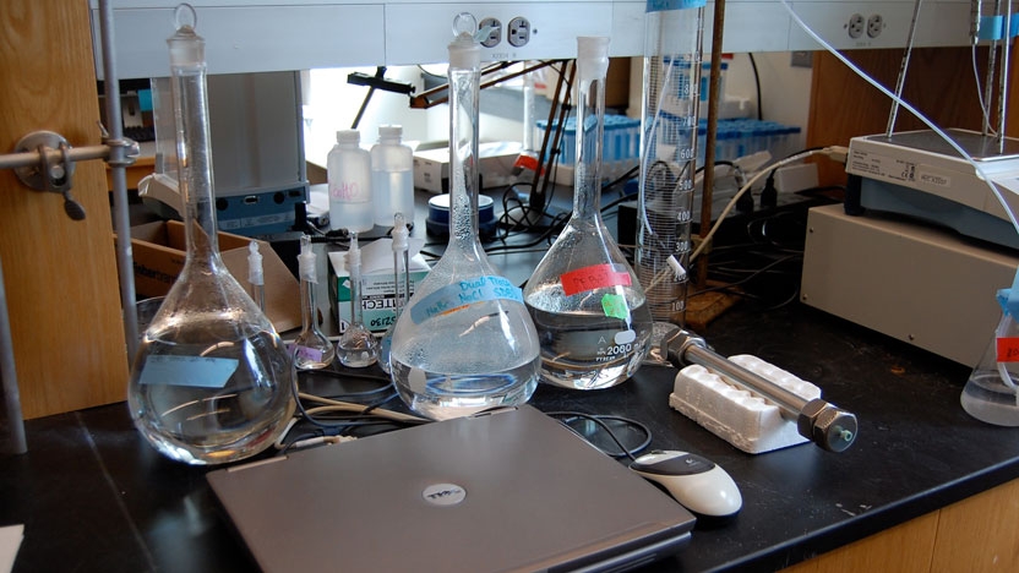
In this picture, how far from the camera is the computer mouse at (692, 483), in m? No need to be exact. 1.23 m.
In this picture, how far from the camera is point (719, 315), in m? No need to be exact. 1.71 m.
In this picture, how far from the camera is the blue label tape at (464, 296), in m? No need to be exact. 1.35 m.
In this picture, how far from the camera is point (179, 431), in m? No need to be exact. 1.26 m.
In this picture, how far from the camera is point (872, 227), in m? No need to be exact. 1.62 m.
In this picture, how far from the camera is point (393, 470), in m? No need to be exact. 1.22 m.
